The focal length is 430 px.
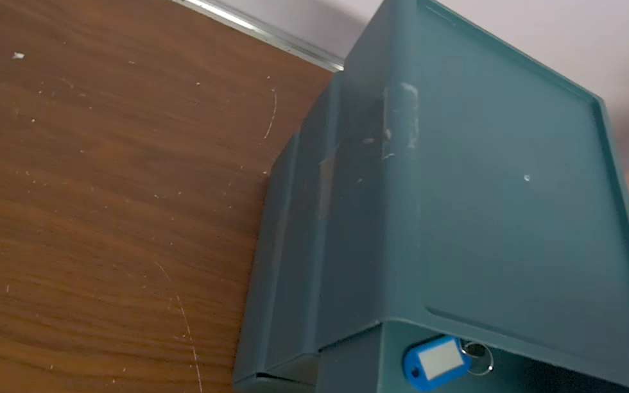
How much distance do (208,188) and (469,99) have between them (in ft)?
0.814

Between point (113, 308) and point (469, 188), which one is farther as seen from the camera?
point (113, 308)

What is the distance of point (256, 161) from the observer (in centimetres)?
44.5

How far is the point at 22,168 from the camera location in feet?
1.112

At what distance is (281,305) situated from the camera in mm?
283

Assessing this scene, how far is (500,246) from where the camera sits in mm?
218

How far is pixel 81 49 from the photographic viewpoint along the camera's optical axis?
40.7cm

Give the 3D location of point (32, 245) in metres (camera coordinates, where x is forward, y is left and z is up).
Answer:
(0.319, 0.215, -0.036)

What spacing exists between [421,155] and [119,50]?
0.343 metres

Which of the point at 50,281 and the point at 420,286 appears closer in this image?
the point at 420,286

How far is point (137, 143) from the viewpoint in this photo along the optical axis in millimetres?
393

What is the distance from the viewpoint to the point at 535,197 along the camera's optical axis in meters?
0.249

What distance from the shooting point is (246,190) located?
42.5 cm

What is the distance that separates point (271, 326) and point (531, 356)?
16.0 centimetres

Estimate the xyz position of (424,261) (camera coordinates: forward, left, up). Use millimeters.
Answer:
(191, -48, -27)

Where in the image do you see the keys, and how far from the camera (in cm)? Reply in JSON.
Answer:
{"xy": [434, 364], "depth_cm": 24.4}

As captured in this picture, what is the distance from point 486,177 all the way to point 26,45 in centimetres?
40.0

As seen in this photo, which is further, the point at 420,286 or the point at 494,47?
the point at 494,47
